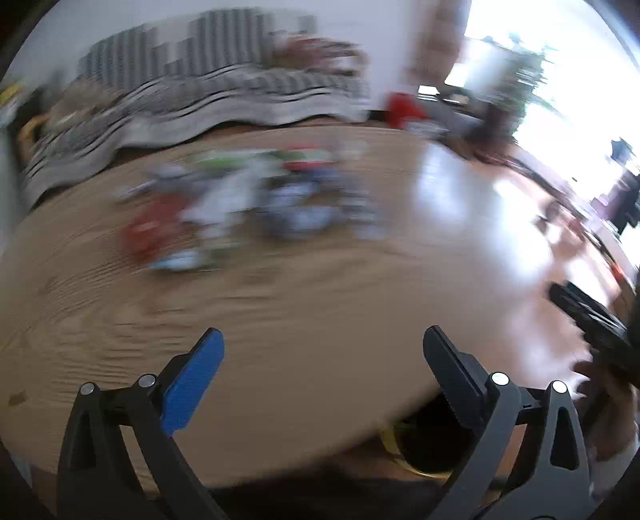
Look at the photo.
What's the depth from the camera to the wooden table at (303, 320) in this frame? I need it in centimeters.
20.9 cm, roughly.
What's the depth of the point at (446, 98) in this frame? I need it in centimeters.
197.3 cm, roughly.
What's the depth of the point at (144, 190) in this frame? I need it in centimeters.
30.2 cm, roughly.
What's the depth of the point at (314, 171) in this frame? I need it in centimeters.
30.9 cm, roughly.
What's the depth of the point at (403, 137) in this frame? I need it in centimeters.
56.0 cm, roughly.
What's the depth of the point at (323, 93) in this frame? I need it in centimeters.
90.4 cm, roughly.
